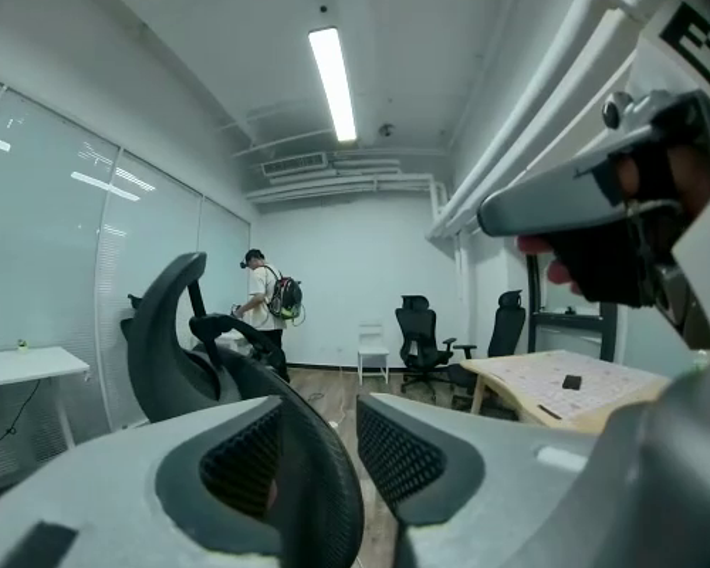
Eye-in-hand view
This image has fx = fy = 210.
(1) Is the spot at pixel <233, 338> more in the foreground than the spot at pixel <334, 185>? (yes/no)
Solution: Yes
(2) Is the spot at pixel <321, 181> more distant from the camera than 19ft? (yes/no)
Solution: No
(3) Tell me: the spot at pixel <195, 119> or the spot at pixel <460, 290>, which is nearer the camera? Answer in a sentence.
Solution: The spot at pixel <195, 119> is nearer.
(4) What's the length of the vector from the spot at pixel <334, 185> to the spot at pixel <408, 213>, in feet? Answer in a sentence.
Solution: They're about 3.6ft apart.
(5) From where this photo was taken, how far away is the spot at pixel <134, 237>, in feet? Tell me briefly.
Solution: Somewhere near 3.8ft.
(6) How far away from the viewer does the spot at pixel <408, 213> sit, in feet? Tell me briefly.
Solution: Approximately 9.9ft.
